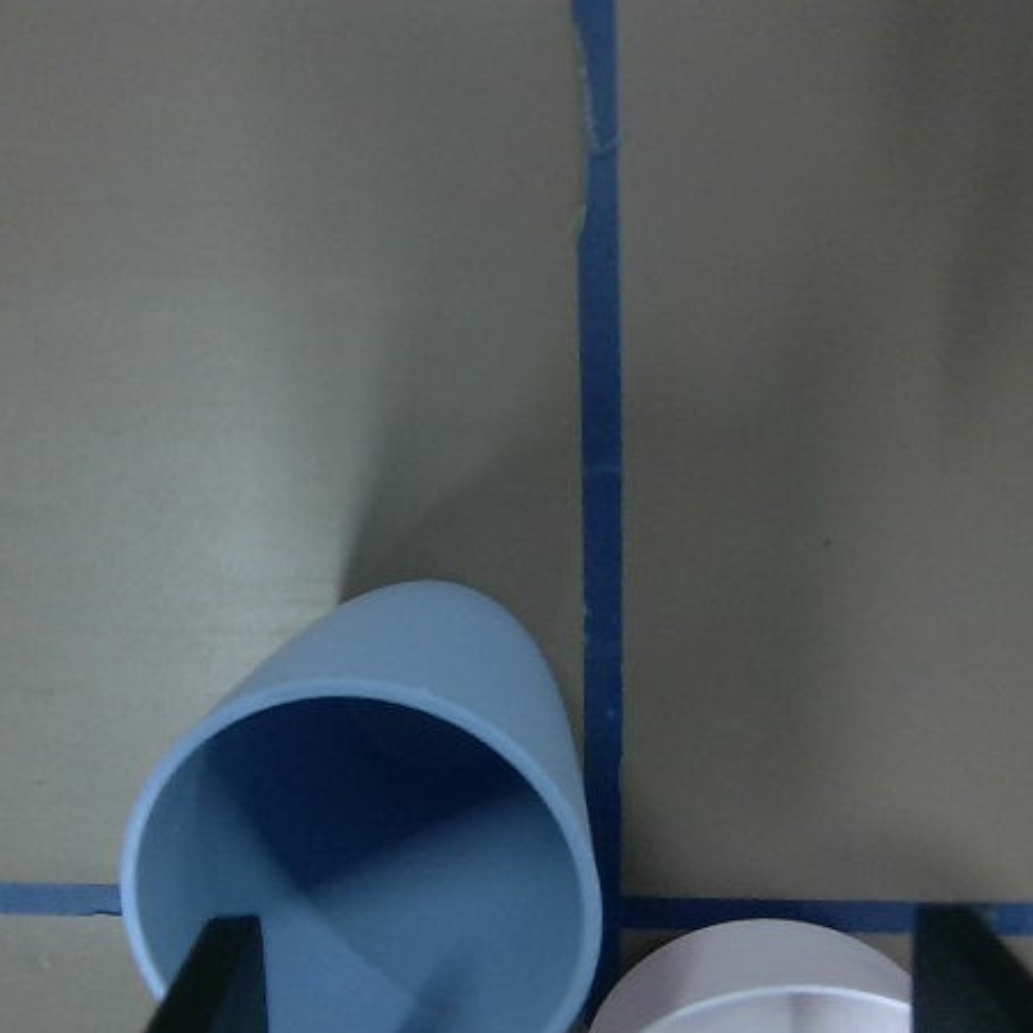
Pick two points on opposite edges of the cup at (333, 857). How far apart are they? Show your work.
Physical size ≈ 7.9 cm
Opposite edges: (123, 893), (586, 816)
Apparent size = sqrt((586 - 123)^2 + (893 - 816)^2) = 469 px
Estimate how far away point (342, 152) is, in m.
0.262
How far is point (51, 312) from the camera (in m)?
0.277
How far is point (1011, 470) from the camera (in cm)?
27.3
